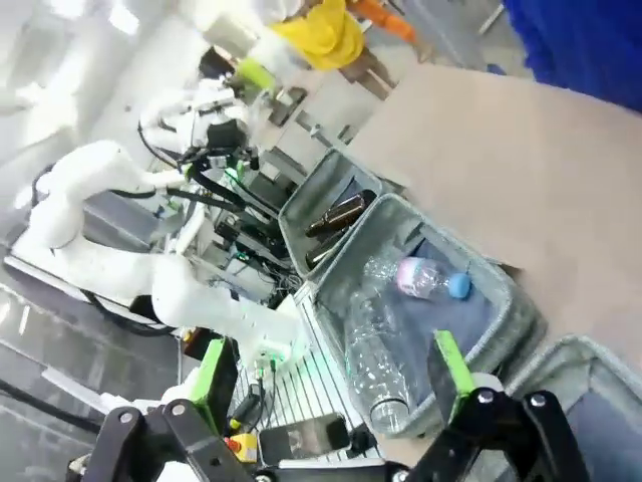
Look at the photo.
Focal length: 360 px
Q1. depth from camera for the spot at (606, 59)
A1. Its depth is about 34.0cm.

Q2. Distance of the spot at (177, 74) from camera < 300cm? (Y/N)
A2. N

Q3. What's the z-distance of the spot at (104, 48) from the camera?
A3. 321.6cm.

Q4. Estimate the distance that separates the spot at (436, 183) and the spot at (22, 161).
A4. approx 408.5cm

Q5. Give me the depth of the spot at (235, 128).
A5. 66.7cm from the camera.

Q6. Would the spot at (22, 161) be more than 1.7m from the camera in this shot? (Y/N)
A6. Y

